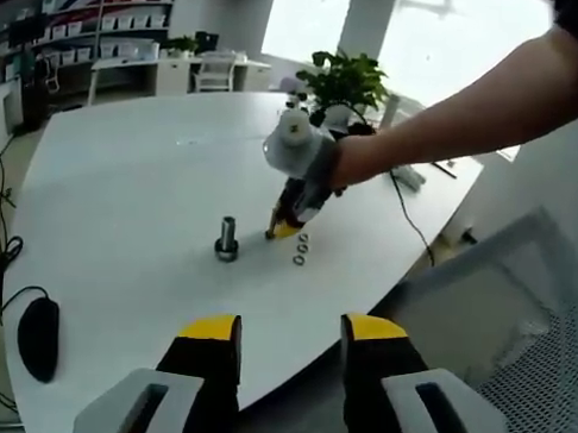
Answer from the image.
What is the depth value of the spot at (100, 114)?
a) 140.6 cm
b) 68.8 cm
b)
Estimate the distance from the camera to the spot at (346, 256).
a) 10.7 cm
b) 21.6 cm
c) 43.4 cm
c)
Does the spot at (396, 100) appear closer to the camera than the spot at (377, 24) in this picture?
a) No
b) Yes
b)
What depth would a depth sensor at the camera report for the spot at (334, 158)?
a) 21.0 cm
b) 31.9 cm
b)
